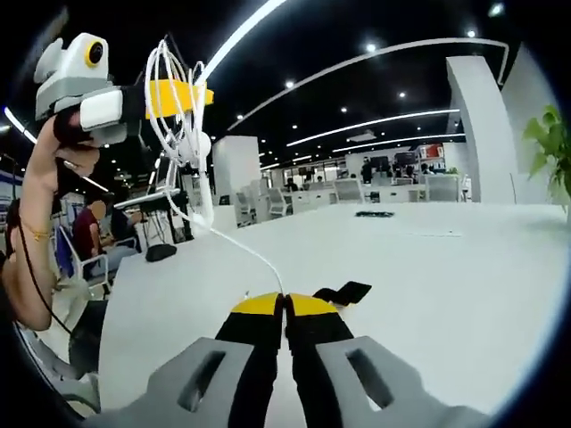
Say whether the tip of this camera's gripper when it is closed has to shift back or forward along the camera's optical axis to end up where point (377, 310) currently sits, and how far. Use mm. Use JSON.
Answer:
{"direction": "forward", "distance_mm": 48}

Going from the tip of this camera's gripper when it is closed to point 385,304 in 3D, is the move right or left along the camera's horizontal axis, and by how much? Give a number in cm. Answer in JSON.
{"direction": "right", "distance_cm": 11.0}

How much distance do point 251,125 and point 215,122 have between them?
971 millimetres

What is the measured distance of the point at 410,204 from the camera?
80.3 centimetres

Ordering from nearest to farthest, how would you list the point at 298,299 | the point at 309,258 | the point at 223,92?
the point at 298,299, the point at 309,258, the point at 223,92

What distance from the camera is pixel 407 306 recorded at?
16.6 cm

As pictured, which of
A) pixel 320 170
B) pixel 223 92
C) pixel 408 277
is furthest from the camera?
pixel 320 170

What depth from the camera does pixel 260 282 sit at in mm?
281

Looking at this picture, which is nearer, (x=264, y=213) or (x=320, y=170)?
(x=264, y=213)

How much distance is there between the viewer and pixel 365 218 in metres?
0.646

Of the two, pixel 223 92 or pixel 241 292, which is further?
pixel 223 92

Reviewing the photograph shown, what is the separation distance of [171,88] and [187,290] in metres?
0.280

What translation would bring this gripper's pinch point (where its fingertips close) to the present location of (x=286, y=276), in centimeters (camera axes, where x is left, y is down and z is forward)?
(0.7, 4.7, 16.3)

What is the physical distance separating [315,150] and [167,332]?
543.7 centimetres

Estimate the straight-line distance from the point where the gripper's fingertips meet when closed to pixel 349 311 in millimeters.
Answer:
96

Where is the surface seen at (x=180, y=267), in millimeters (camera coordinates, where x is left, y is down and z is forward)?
(223, 119, 353)

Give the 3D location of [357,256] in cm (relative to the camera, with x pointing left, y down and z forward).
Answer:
(-13.7, 8.1, 32.9)

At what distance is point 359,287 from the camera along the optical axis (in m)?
0.219

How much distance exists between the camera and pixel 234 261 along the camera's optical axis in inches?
14.88

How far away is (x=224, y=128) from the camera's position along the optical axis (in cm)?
431.4

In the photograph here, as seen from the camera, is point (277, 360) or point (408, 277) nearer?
point (277, 360)

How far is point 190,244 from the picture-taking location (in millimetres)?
548

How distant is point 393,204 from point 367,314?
85.6 cm

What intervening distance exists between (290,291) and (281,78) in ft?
11.018

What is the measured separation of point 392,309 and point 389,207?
0.744 meters

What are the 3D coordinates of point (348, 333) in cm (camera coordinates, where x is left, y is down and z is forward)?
(-2.7, 5.1, 6.4)

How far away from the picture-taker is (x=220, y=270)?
1.095 ft
